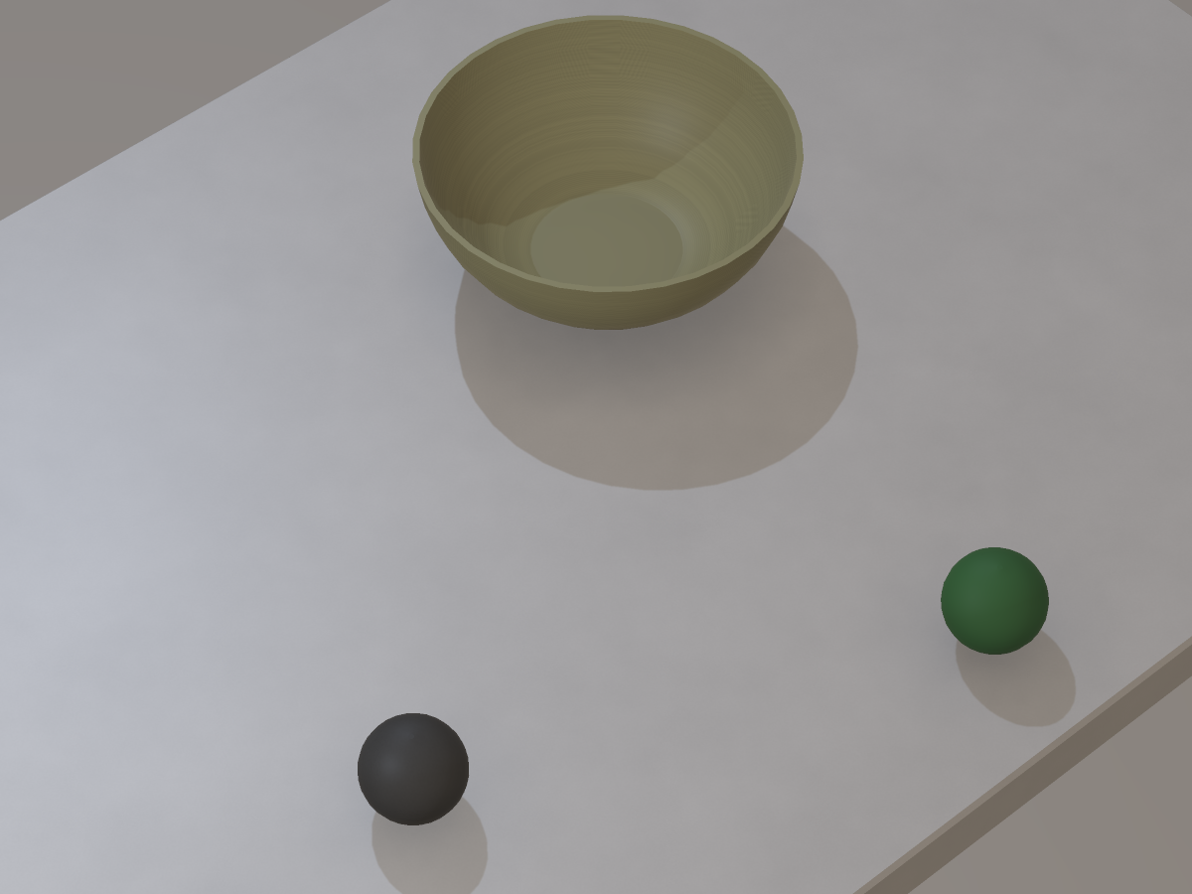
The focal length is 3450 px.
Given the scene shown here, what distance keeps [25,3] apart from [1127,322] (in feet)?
4.614

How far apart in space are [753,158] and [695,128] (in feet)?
0.119

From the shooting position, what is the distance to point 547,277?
151.0cm

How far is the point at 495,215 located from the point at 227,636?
248 millimetres

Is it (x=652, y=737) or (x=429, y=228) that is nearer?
(x=652, y=737)

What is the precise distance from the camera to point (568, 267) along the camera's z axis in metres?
1.514

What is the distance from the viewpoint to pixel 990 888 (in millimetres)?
2172

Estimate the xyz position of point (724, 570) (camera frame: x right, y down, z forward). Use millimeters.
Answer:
(53, 51, 1410)

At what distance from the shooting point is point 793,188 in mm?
1459

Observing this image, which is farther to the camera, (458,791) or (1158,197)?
(1158,197)

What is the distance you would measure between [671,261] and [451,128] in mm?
113

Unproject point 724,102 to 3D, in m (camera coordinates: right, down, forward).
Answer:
(0.057, -0.152, 1.527)

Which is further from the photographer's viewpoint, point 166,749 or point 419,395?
point 419,395

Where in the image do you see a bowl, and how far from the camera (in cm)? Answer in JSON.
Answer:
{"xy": [607, 168], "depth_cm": 154.8}

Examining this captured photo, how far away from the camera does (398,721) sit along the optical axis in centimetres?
131.1

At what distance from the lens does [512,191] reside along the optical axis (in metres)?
1.534

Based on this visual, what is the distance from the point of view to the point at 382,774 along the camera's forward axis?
1.301m

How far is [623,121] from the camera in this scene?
154.7 cm
